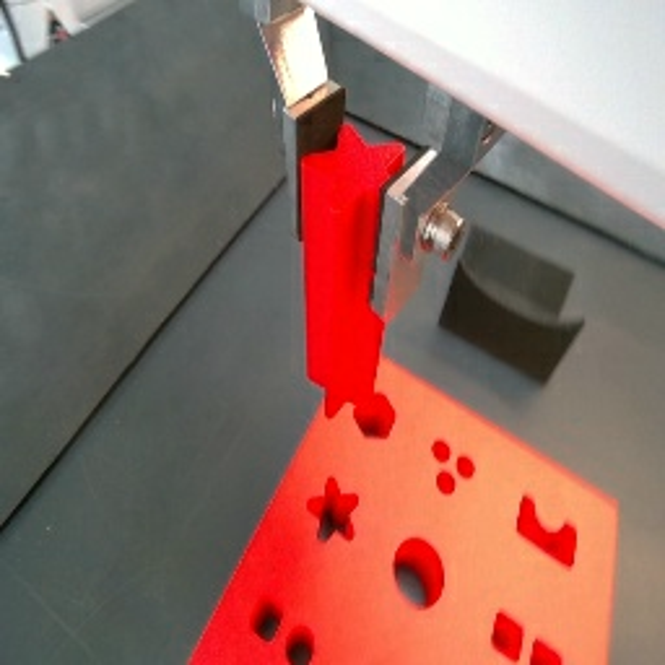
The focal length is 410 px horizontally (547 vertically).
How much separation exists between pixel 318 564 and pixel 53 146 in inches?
13.72

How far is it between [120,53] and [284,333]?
26.5 cm

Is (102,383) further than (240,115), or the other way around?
(240,115)

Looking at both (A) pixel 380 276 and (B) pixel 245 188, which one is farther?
(B) pixel 245 188

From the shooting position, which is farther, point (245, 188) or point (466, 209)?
point (466, 209)

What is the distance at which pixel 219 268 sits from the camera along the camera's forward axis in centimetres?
46.9

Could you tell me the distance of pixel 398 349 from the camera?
16.90 inches

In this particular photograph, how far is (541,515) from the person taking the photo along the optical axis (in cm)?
30.0

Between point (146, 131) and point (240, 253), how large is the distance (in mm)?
137

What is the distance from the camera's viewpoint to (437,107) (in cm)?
11.3

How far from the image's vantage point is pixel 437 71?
0.078 metres

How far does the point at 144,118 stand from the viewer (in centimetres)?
41.7

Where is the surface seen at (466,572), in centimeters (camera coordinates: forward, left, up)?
(27.8, -9.8, -12.3)

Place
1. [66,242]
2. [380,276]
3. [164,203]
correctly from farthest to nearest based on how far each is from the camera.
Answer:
[164,203], [66,242], [380,276]

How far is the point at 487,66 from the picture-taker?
0.071 meters

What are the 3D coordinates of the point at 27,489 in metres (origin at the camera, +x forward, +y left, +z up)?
(0.329, 0.243, -0.095)

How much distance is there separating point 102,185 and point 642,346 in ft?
1.905

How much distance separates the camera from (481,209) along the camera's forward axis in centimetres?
54.8

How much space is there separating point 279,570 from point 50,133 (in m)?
0.340

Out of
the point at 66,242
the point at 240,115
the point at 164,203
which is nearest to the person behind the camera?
the point at 66,242

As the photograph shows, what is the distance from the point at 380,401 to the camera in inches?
13.74

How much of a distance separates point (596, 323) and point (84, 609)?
54.0 centimetres

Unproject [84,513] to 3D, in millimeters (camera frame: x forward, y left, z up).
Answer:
(331, 197, -110)
